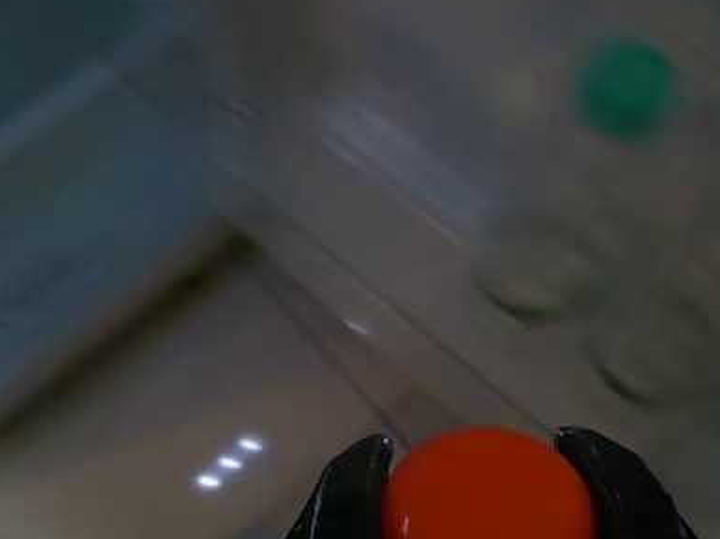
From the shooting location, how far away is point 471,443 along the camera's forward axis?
0.091 m

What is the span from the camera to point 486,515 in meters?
0.080

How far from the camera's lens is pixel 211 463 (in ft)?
2.509

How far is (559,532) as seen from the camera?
0.078 m

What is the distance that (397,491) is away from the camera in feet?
0.278

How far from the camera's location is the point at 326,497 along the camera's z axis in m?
0.084

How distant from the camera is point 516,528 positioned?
0.257 feet

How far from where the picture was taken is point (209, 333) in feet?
2.711

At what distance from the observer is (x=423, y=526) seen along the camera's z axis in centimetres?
8.0
